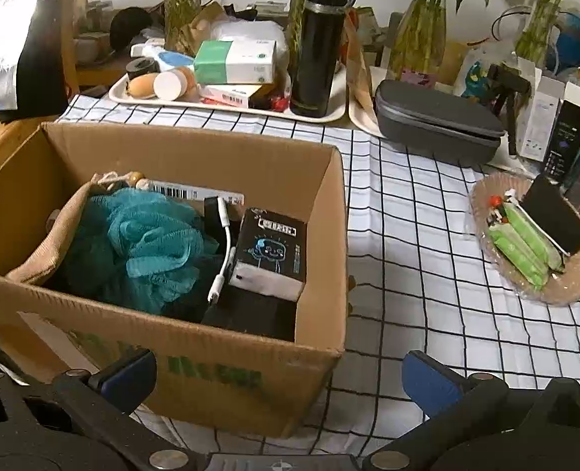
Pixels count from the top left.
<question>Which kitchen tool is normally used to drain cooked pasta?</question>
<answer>A colander</answer>
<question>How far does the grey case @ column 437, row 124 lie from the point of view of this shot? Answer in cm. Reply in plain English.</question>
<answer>Looking through the camera, the grey case @ column 437, row 124 is about 52.1 centimetres away.</answer>
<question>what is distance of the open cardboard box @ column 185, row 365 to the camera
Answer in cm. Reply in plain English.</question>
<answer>From the lens, the open cardboard box @ column 185, row 365 is about 18.9 centimetres away.</answer>
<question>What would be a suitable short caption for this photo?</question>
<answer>Robot gripper facing a cluttered table</answer>
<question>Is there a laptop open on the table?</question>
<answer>No, there is no open laptop on the table.</answer>
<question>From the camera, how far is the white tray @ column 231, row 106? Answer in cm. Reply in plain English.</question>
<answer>Looking through the camera, the white tray @ column 231, row 106 is about 59.3 centimetres away.</answer>
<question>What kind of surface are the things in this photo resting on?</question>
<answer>They are on a table covered with a white cloth that has a dark grid pattern.</answer>
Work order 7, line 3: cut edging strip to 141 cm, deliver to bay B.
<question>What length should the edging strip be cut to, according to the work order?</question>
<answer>141 cm</answer>
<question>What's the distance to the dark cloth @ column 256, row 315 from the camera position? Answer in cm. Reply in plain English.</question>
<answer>Relative to the camera, the dark cloth @ column 256, row 315 sits at a depth of 25.8 centimetres.</answer>
